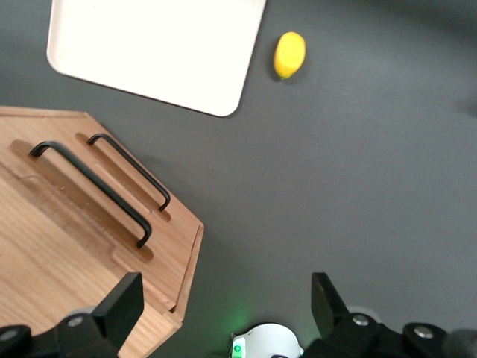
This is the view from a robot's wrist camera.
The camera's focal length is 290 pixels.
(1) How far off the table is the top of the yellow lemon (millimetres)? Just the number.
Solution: 41
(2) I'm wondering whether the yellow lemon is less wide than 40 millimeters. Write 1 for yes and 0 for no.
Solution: 0
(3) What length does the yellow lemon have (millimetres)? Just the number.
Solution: 85
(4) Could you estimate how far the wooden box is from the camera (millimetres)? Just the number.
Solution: 288
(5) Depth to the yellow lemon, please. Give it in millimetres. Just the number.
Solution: 541
